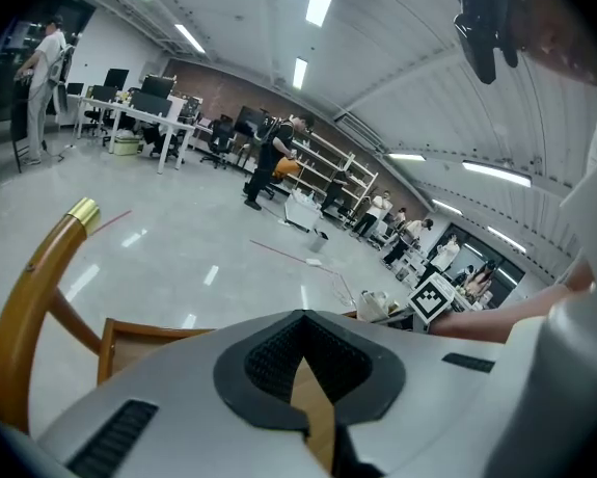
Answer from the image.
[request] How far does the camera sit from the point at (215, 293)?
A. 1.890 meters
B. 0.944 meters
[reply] B
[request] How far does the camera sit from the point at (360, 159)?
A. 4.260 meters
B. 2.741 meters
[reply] A
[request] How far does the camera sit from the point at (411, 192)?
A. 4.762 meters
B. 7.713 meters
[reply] A
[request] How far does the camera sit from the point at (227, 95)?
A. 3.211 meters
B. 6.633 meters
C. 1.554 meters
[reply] A
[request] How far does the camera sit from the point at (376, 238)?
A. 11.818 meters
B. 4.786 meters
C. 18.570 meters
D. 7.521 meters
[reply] B
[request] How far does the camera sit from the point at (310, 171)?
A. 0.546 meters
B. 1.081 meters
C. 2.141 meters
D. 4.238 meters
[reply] D
